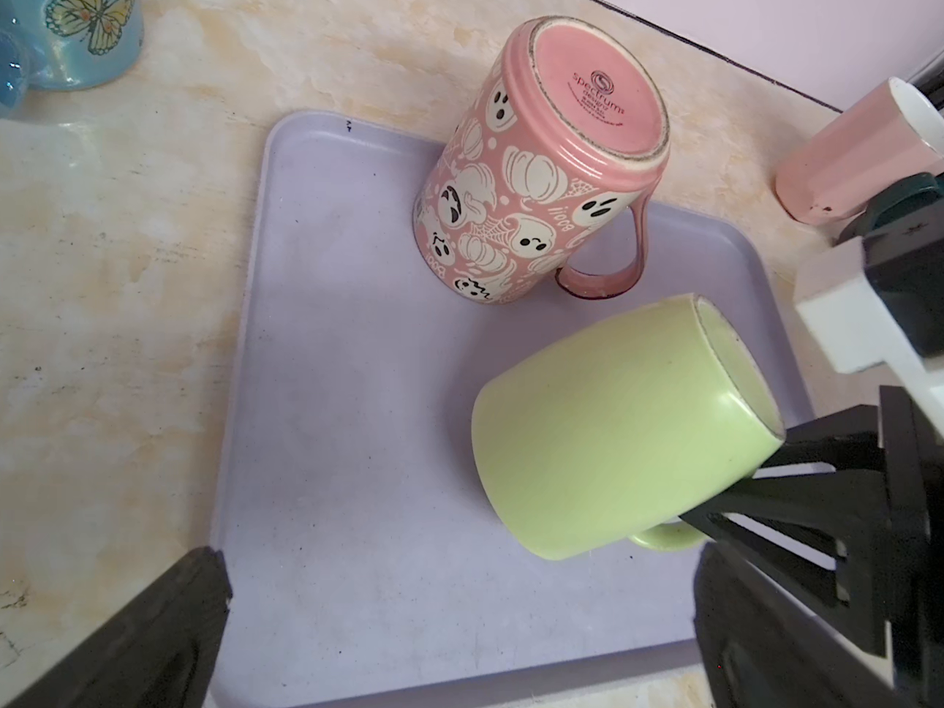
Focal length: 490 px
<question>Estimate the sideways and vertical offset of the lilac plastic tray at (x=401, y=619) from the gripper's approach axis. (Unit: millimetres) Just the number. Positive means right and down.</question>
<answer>-22, 113</answer>
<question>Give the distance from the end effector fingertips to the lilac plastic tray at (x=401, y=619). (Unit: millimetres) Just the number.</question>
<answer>131</answer>
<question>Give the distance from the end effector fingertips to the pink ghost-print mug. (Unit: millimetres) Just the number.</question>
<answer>146</answer>
